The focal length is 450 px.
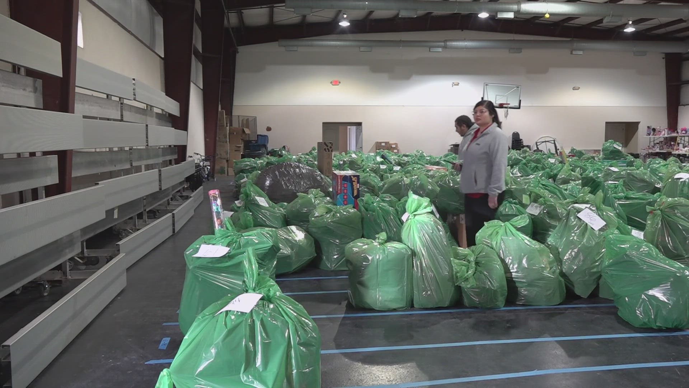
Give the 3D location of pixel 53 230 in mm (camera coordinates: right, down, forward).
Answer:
(-1378, 174, 2137)

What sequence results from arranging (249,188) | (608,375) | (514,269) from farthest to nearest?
(249,188) → (514,269) → (608,375)

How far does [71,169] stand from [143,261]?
1.29 meters

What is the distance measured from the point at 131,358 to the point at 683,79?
20.6m

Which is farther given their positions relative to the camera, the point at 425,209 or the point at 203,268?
the point at 425,209

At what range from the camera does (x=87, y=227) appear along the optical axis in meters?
2.98

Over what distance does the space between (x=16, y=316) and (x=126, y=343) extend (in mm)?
725

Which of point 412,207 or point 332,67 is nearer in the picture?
point 412,207

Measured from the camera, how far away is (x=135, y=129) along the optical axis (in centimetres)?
383

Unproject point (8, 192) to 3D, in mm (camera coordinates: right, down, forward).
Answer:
(-1451, -7, 1945)

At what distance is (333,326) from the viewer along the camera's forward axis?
2432mm

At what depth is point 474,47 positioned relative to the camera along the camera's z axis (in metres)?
14.5

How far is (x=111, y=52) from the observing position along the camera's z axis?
200 inches

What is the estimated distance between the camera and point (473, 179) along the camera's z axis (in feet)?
10.4

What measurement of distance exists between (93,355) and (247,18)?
508 inches

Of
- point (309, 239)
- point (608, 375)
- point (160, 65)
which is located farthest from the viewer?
point (160, 65)

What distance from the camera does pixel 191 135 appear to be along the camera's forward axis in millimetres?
9539

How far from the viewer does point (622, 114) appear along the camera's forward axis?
55.0ft

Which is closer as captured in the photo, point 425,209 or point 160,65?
point 425,209

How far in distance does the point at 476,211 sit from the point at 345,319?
1.32m

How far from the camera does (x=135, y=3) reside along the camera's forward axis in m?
6.00

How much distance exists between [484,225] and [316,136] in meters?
12.8

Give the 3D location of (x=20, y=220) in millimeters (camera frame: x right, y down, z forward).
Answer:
(-1324, 108, 1843)
